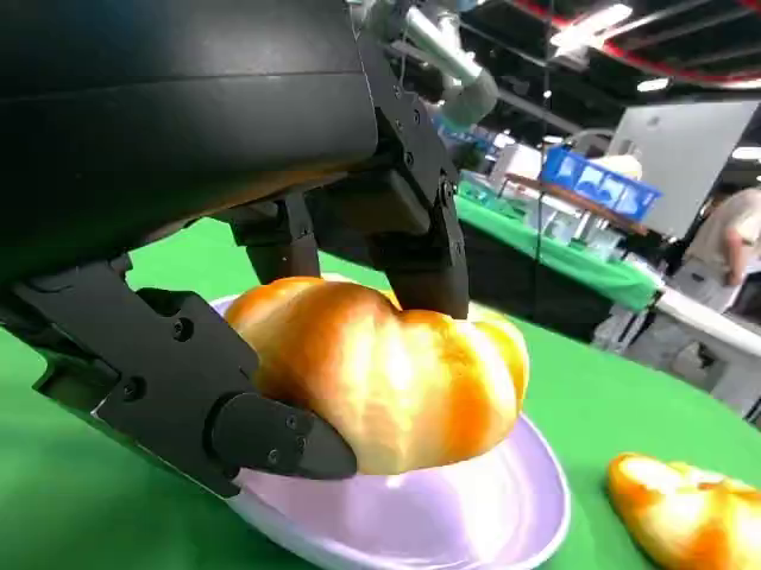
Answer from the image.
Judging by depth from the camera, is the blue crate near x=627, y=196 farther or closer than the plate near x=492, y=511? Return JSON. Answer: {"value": "farther"}
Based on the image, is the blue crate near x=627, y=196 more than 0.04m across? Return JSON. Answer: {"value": true}
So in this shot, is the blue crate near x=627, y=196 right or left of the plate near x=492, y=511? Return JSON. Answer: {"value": "right"}
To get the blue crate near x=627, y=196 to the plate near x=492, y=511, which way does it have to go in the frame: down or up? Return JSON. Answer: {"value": "down"}
